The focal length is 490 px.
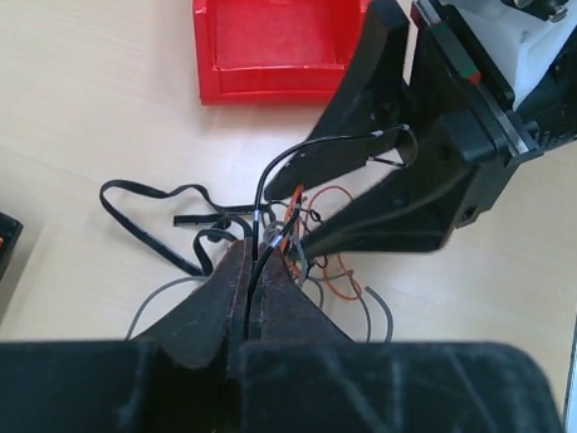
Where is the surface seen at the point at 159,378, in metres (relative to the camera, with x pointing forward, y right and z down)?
(0.041, -0.011, 0.013)

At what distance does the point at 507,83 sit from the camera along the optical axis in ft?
0.569

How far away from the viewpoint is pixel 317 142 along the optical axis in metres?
0.238

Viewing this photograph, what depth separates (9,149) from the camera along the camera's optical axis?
0.353m

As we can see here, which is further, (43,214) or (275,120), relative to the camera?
(275,120)

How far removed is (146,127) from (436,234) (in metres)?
0.234

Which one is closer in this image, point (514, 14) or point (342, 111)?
point (514, 14)

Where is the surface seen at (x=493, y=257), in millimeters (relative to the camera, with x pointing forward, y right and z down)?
(366, 151, 30)

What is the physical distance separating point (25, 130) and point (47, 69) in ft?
0.176

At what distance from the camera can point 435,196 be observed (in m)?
0.193

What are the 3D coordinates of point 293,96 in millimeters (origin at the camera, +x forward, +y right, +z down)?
(355, 3, -87)

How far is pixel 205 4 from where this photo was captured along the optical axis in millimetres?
314

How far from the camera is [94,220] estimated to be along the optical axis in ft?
1.128

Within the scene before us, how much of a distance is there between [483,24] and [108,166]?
274 millimetres

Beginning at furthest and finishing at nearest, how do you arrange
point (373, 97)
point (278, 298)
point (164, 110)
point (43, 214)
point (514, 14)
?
point (164, 110) > point (43, 214) > point (373, 97) > point (514, 14) > point (278, 298)

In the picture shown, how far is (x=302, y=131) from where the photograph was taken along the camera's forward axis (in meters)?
0.381

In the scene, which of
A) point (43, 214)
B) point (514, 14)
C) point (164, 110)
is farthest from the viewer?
point (164, 110)

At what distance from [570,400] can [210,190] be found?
289mm

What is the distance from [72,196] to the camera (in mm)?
347

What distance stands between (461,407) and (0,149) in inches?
15.55

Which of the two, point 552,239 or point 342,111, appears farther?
point 552,239

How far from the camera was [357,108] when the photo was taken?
0.725 ft

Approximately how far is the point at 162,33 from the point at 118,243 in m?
0.178
